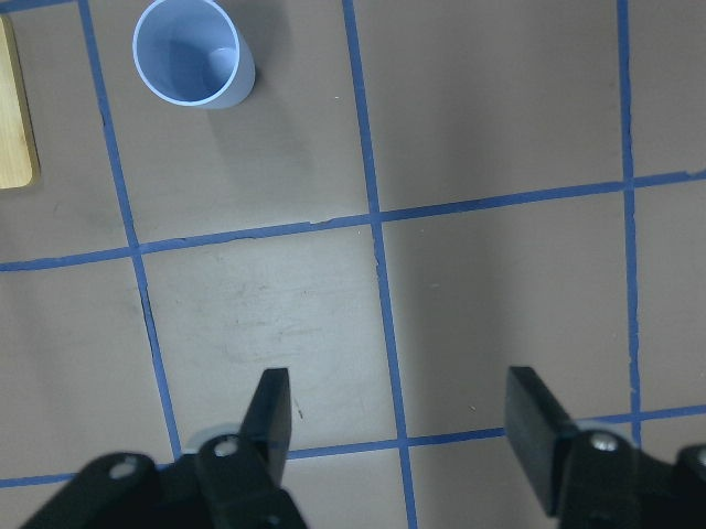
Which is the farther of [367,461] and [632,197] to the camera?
[367,461]

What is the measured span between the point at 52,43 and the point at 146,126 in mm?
110

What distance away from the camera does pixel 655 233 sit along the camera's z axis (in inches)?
19.26

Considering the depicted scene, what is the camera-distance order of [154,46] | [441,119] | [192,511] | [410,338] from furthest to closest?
1. [410,338]
2. [441,119]
3. [154,46]
4. [192,511]

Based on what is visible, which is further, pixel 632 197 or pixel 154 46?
pixel 632 197

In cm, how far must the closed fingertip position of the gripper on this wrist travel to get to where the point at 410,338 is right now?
36.0

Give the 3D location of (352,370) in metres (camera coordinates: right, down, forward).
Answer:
(-0.010, 0.110, 0.524)

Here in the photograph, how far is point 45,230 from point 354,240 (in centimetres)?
30.3

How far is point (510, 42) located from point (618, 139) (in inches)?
5.26

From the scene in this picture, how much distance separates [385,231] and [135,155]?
0.815 ft

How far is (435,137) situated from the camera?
0.48 m

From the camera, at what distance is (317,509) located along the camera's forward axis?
1.821 feet

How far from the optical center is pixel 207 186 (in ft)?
1.62

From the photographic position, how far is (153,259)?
1.664 feet

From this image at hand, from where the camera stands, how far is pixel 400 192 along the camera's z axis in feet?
1.60

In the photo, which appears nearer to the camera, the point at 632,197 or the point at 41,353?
the point at 632,197

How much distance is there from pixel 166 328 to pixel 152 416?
0.10 metres

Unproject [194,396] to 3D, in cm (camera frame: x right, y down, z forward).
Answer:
(-17.3, 13.8, 53.4)

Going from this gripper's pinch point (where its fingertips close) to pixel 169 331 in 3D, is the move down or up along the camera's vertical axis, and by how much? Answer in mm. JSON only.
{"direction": "down", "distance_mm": 30}

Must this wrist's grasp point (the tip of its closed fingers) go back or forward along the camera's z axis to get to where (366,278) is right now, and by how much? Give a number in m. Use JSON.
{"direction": "forward", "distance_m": 0.346}

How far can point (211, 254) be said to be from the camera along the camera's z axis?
0.51m

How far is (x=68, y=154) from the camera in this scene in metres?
0.49

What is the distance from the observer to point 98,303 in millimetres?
517

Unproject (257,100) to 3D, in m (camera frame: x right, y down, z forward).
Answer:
(-0.097, -0.150, 0.477)

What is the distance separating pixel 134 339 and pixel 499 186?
1.286 ft

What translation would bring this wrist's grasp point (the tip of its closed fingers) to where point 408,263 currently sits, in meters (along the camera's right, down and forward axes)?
(0.034, -0.038, 0.342)

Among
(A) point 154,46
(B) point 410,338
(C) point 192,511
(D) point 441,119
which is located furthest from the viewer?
(B) point 410,338
